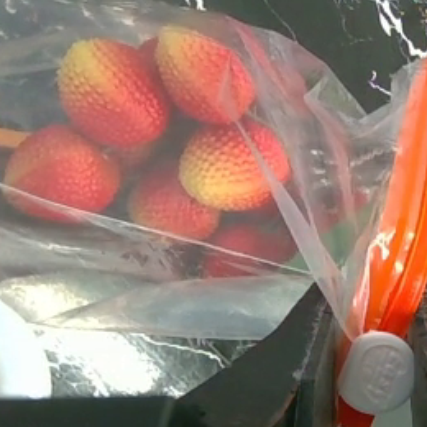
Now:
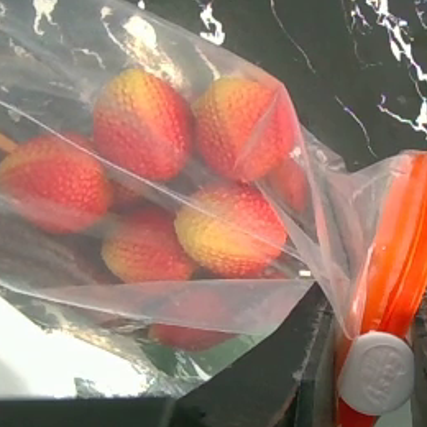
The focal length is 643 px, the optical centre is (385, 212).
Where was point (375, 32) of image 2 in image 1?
[363, 6]
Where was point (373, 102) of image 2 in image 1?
[364, 78]
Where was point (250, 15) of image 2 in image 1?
out of view
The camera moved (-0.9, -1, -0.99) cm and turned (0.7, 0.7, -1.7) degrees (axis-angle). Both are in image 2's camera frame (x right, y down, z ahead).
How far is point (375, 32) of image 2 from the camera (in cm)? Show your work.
Same point in image 1: (363, 6)
Lens distortion: small
Corrected for the turn = (363, 6) rotated by (-0.7, -0.7, 1.7) degrees = (361, 14)
Shift in y = 14 − 32 = -18 px
Pixels from centre = 14 − 212 = -198 px
Depth = (focal length × move down − pixels from centre × move ahead) ÷ shift = (643 × (-1) − (-198) × (-0.99)) ÷ (-18) = (-643 − 196.02) ÷ (-18) = -839.02 ÷ (-18) = 46.6 cm
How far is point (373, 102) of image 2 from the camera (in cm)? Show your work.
Same point in image 1: (364, 78)
Lens distortion: small
Corrected for the turn = (364, 78) rotated by (-0.7, -0.7, 1.7) degrees = (360, 85)
Shift in y = 85 − 102 = -17 px
Pixels from centre = 85 − 212 = -127 px
Depth = (focal length × move down − pixels from centre × move ahead) ÷ shift = (643 × (-1) − (-127) × (-0.99)) ÷ (-17) = (-643 − 125.73) ÷ (-17) = -768.73 ÷ (-17) = 45.2 cm
